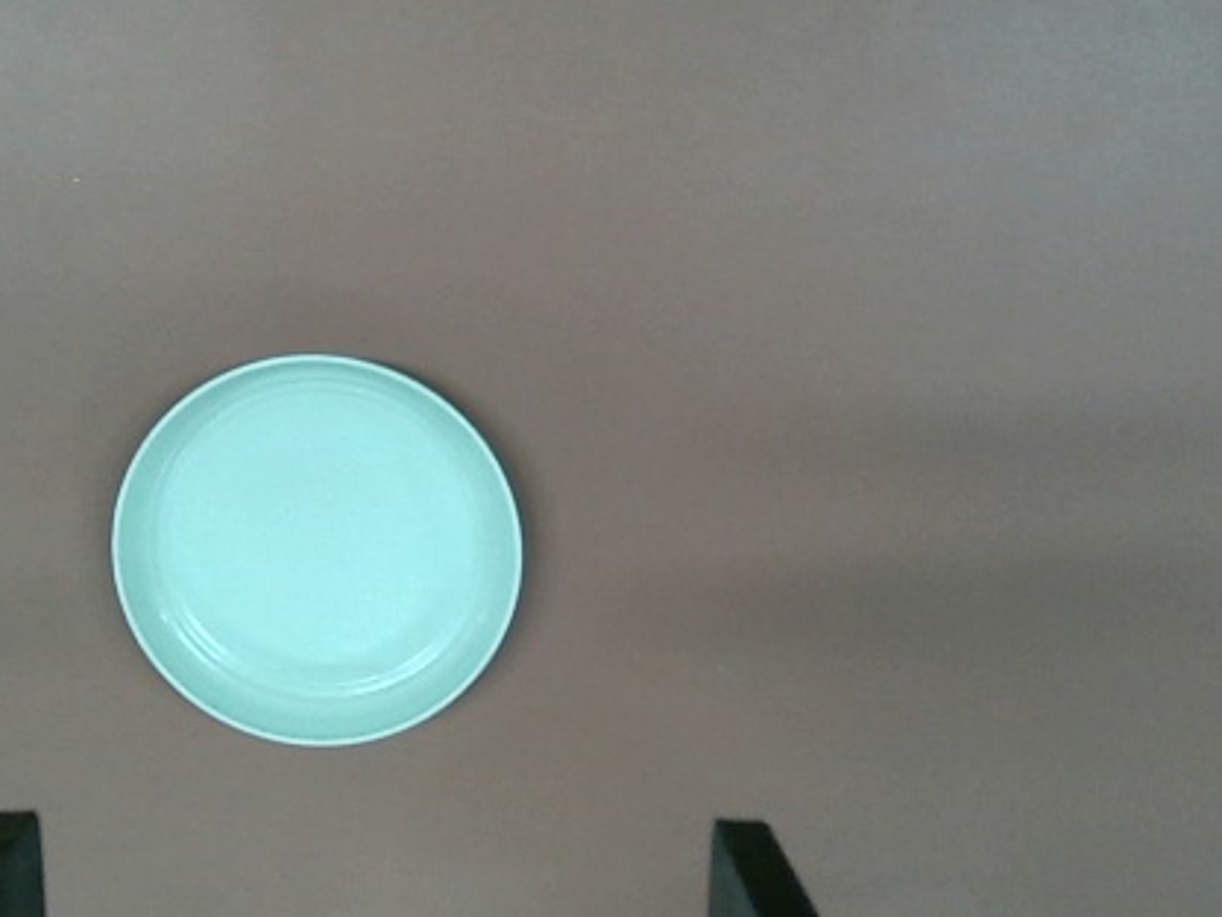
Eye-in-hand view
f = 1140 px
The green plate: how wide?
199 mm

